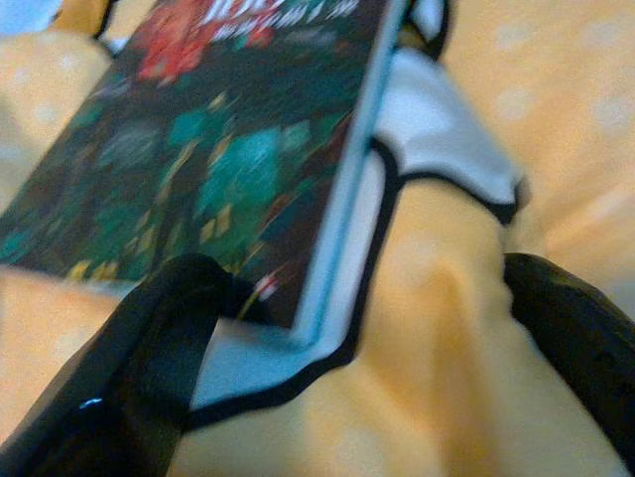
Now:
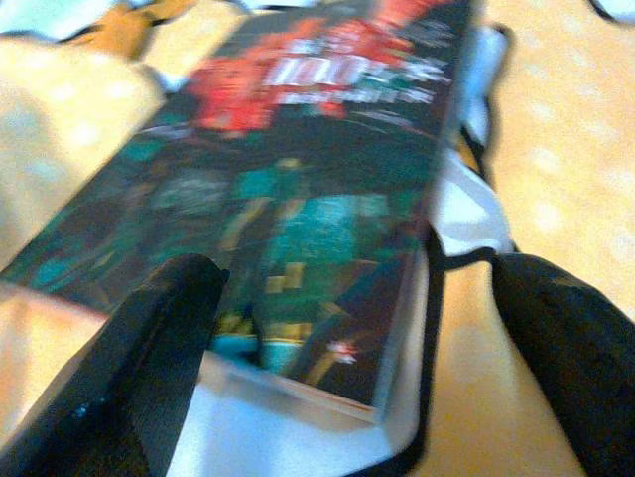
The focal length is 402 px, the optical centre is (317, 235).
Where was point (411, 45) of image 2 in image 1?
out of view
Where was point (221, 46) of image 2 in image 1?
out of view
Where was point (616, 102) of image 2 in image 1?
out of view
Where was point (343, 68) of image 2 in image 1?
out of view
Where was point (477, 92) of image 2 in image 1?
out of view
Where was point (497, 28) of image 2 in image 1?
out of view
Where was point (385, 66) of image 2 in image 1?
out of view
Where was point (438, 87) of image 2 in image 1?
out of view
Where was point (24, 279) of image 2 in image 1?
out of view
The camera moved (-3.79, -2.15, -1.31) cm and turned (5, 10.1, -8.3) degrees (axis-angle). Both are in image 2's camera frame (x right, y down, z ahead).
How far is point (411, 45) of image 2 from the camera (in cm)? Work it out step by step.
In image 1: out of view, so can't triangulate
Depth ~ 17.0 cm
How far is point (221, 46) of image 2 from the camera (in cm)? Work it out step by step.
In image 1: out of view, so can't triangulate
Depth ~ 21.5 cm
